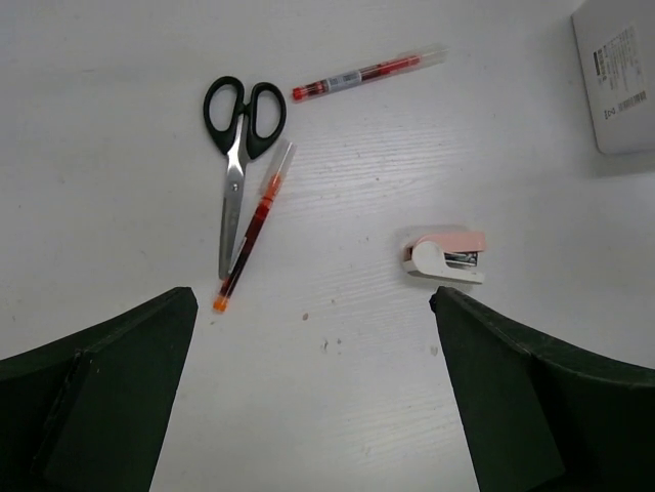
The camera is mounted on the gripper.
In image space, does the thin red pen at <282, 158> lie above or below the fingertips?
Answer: Above.
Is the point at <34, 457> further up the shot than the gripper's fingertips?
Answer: No.
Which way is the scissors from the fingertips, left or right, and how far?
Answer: 6.4 cm left.
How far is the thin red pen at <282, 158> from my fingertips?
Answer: 19.5 cm.
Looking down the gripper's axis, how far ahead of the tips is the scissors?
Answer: 18.0 cm.
